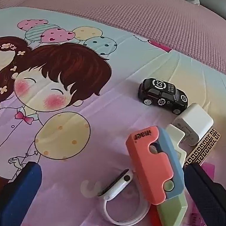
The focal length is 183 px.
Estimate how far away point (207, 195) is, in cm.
7.9
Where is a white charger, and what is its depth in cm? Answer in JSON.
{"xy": [194, 123], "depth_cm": 21.1}
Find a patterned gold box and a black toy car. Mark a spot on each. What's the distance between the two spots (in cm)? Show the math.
Patterned gold box: at (203, 146), depth ≈ 20.5 cm
Black toy car: at (163, 94), depth ≈ 23.1 cm
Gap in the image plane ≈ 8.2 cm
Depth gap = 23.1 - 20.5 = 2.6 cm
Distance = sqrt(gap in the image plane^2 + depth gap^2) = sqrt(8.2^2 + 2.6^2) = 8.6 cm
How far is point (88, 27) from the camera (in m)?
0.347
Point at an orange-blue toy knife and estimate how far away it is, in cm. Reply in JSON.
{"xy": [156, 167], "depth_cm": 15.2}
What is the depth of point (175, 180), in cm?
14.9
